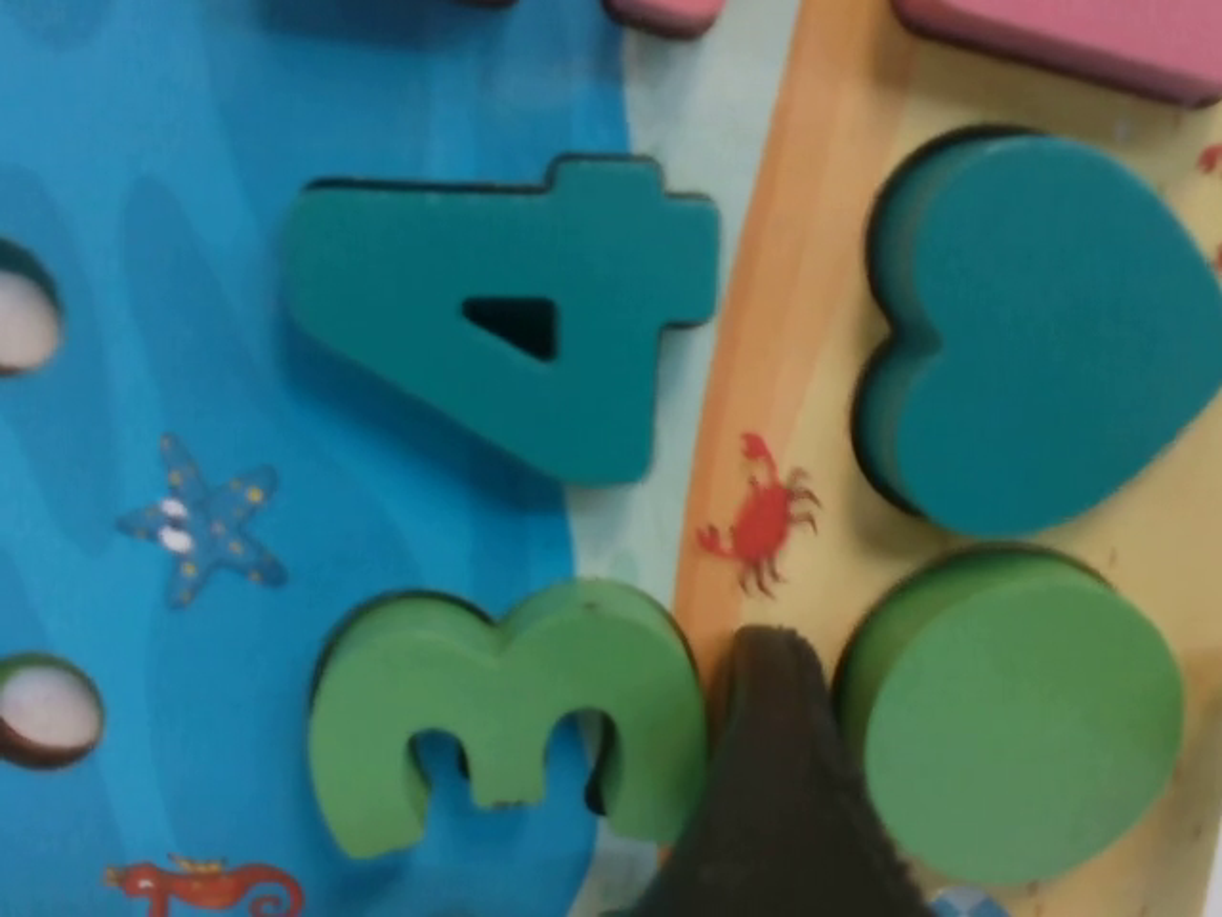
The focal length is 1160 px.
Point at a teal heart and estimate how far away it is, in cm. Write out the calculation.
Pixel: (1051, 300)
Opposite edges: (1026, 534), (1059, 138)
Size in pixels = sqrt((1059 - 1026)^2 + (534 - 138)^2) = 397 px
Physical size ≈ 3.5 cm
Depth = focal length * physical size / size in pixels = 1160 * 3.5 / 397 = 10.2 cm
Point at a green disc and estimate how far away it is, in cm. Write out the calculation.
Pixel: (1012, 696)
Opposite edges: (953, 560), (1078, 862)
Size in pixels = sqrt((1078 - 953)^2 + (862 - 560)^2) = 327 px
Physical size ≈ 3.5 cm
Depth = focal length * physical size / size in pixels = 1160 * 3.5 / 327 = 12.4 cm
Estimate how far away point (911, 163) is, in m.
0.105
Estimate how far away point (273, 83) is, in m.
0.098
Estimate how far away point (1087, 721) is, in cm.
11.5
